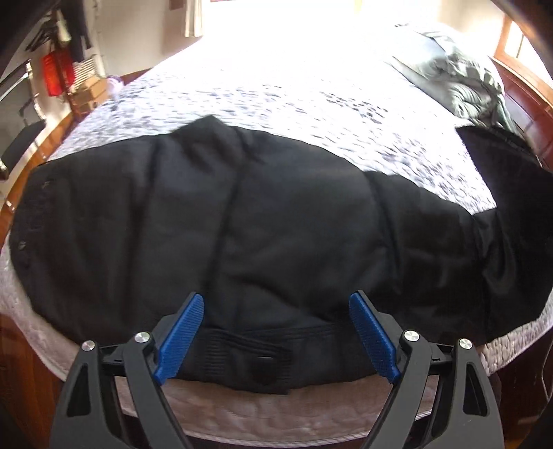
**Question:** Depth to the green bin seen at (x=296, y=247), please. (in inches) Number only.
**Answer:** green bin not visible

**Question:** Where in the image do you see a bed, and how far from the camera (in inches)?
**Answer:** (x=311, y=104), 14.4 in

